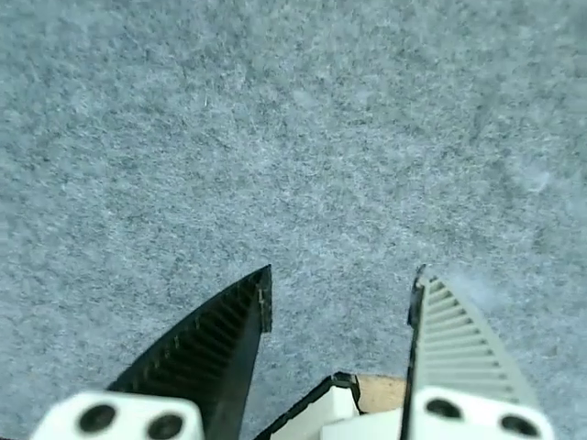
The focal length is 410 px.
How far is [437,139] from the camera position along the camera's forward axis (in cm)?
15.8

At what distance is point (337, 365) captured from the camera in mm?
202

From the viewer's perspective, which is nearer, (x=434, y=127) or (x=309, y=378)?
(x=434, y=127)

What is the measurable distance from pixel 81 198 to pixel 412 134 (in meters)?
0.13

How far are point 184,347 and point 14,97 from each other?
124mm

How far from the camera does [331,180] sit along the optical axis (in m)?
0.16

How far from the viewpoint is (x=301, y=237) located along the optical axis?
0.571 feet

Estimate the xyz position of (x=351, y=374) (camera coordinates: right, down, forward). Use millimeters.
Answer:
(29, 75, 204)

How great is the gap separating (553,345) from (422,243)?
0.09 meters

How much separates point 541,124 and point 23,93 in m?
0.19

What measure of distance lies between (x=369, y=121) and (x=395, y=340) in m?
0.10

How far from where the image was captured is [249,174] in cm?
16.3

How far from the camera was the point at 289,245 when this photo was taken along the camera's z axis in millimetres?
175

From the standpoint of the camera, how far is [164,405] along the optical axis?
7.4cm

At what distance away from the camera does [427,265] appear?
179 mm

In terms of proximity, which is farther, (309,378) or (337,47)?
(309,378)

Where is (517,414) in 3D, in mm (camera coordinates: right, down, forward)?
(39, 34, 72)

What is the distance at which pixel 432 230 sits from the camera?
173 mm

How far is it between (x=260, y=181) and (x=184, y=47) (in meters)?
0.05

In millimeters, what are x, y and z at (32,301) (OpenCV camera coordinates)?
(-118, 36, 188)

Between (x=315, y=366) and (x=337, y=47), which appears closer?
(x=337, y=47)
